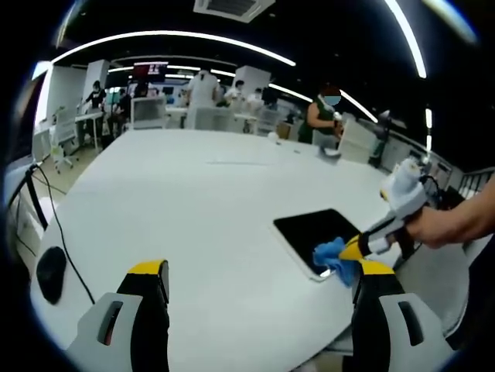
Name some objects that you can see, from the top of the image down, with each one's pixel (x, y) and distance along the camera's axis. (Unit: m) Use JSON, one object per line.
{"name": "white office chair", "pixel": [146, 113], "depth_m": 1.496}
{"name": "white office chair", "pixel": [206, 118], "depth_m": 1.643}
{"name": "white office chair", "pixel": [267, 122], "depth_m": 3.305}
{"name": "white office chair", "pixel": [319, 139], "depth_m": 1.652}
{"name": "black tablet", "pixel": [304, 232], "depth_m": 0.327}

